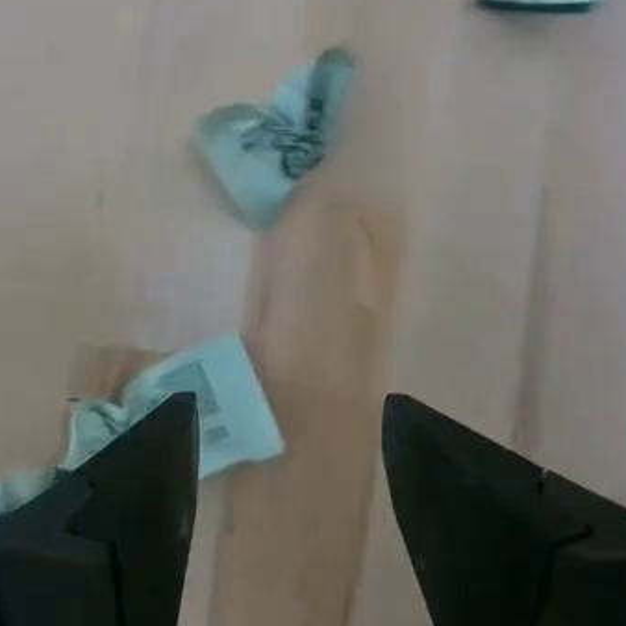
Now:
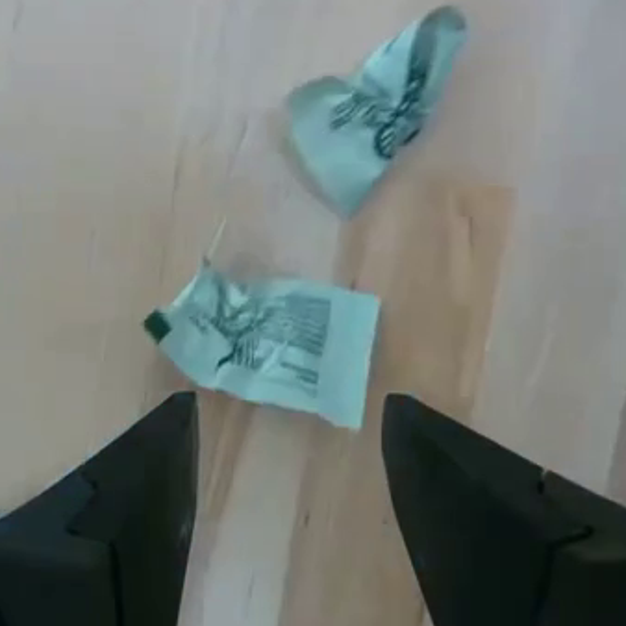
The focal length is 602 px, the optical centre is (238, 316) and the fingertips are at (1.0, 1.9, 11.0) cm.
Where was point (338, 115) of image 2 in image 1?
[247, 139]
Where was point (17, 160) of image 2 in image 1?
out of view
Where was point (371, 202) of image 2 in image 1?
[281, 217]
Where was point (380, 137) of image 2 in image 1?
[287, 160]
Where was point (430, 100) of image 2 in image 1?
[328, 129]
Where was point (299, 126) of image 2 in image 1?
[212, 148]
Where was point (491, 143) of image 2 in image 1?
[384, 169]
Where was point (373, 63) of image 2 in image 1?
[278, 94]
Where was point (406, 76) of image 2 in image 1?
[305, 107]
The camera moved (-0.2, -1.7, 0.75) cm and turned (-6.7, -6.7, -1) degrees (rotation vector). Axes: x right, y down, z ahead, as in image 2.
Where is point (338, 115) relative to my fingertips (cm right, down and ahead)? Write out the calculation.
Same point in image 1: (247, 139)
Lens distortion: small
Corrected for the turn = (247, 139) rotated by (6.7, 6.7, 1) degrees = (324, 58)
Parallax in y = 58 - 115 = -57 px
Pixels from centre = 58 - 316 = -258 px
Depth = (focal length * move down - pixels from centre * move ahead) / parallax = (602 * (-1.7) - (-258) * 0.75) / (-57) = (-1023.4 - (-193.5)) / (-57) = -829.9 / (-57) = 14.6 cm
Right of the camera = (x - centre x) * depth / focal length = (338 - 238) * 14.6 / 602 = 2.4 cm
Down from the camera = (y - centre y) * depth / focal length = (115 - 316) * 14.6 / 602 = -4.9 cm
From the fingertips = (right, down, depth) - fingertips = (2.4, -4.9, 14.6) - (1.0, 1.9, 11.0) = (1.4, -6.8, 3.6) cm
If I closed now, would that point be between the fingertips? no
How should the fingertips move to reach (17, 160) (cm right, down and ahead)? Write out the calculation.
Same point in image 1: out of view, so can't triangulate
Depth by eye: about 14.3 cm
Right of the camera = (x - centre x) * depth / focal length = (17 - 238) * 14.3 / 602 = -5.2 cm
Down from the camera = (y - centre y) * depth / focal length = (160 - 316) * 14.3 / 602 = -3.7 cm
From the fingertips = (right, down, depth) - fingertips = (-5.2, -3.7, 14.3) - (1.0, 1.9, 11.0) = (-6.2, -5.6, 3.3) cm
If I closed now, would that point be between the fingertips? no
